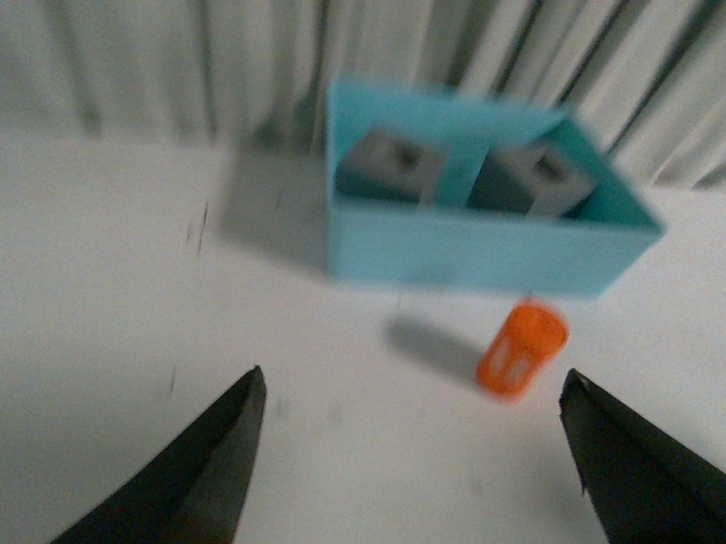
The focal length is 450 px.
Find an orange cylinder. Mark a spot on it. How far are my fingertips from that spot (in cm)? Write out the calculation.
Where the fingertips would meet: pixel (402, 374), depth ≈ 10.2 cm
Orange cylinder: pixel (533, 334), depth ≈ 31.9 cm
Ahead = object depth − fingertip depth = 31.9 − 10.2 = 21.7 cm
Right of the fingertips ≈ 11.2 cm
Down from the fingertips ≈ 1.8 cm
Straight-line distance = √(ahead² + right² + down²) = √(21.7² + 11.2² + 1.8²) = 24.5 cm
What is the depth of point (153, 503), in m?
0.063
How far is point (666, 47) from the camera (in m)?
0.528
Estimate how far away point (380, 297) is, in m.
0.413
